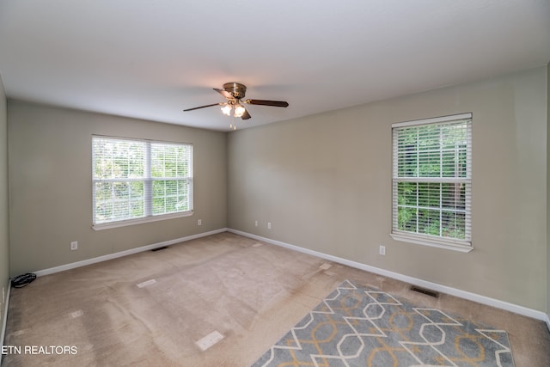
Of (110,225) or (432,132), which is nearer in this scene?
(432,132)

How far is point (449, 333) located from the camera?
2162 mm

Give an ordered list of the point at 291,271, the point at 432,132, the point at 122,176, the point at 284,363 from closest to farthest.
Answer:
1. the point at 284,363
2. the point at 432,132
3. the point at 291,271
4. the point at 122,176

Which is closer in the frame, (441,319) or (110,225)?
(441,319)

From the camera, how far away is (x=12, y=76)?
2.40 metres

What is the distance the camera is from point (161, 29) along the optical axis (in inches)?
65.6

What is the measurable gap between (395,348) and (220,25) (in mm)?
2871

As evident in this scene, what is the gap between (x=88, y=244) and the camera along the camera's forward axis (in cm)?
383

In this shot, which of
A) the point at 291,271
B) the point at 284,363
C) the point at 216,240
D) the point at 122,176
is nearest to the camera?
the point at 284,363

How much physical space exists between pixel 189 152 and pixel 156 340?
150 inches

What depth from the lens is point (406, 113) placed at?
3104mm

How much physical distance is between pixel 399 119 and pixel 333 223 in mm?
1849

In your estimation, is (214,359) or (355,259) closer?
(214,359)

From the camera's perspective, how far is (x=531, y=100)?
2.36 metres

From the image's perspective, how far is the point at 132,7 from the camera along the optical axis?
1.44m

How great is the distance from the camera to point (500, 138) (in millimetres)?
2512

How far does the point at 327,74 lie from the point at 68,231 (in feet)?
14.3

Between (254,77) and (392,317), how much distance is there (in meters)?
2.85

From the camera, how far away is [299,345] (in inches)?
79.7

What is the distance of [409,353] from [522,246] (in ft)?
5.57

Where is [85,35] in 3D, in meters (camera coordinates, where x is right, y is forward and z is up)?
(-1.38, 1.72, 1.08)

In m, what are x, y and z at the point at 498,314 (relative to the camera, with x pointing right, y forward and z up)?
(2.32, 2.44, -1.35)

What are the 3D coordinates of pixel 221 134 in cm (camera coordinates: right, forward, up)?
(-129, 568, 118)
